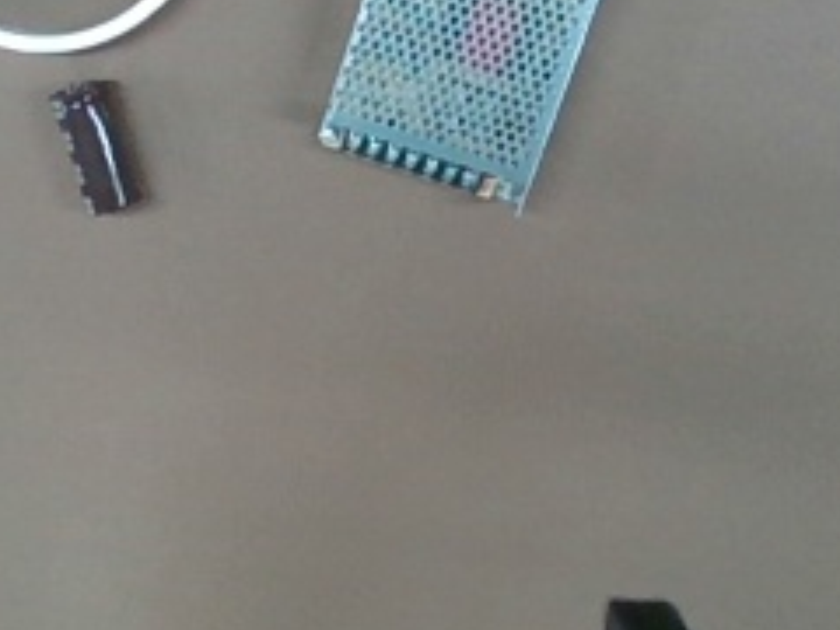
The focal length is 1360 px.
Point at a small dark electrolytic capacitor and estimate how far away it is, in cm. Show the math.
Position in the image: (85, 110)
Edge pixels: (82, 86), (113, 212)
Size in pixels = √((113 - 82)² + (212 - 86)²) = 130 px
Actual size ≈ 6.2 cm
Depth = focal length × actual size / size in pixels = 1360 × 6.2 / 130 = 64.9 cm
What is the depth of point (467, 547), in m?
0.701
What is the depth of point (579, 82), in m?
0.653
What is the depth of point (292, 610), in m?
0.712
